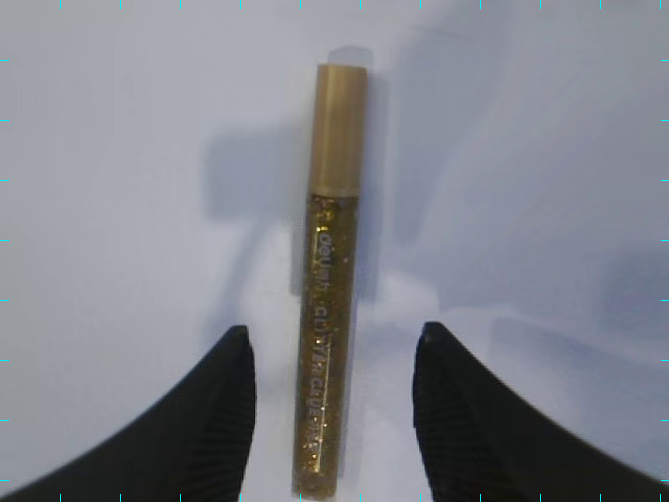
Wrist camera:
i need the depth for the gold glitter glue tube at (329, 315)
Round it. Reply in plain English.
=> Roughly 14 cm.
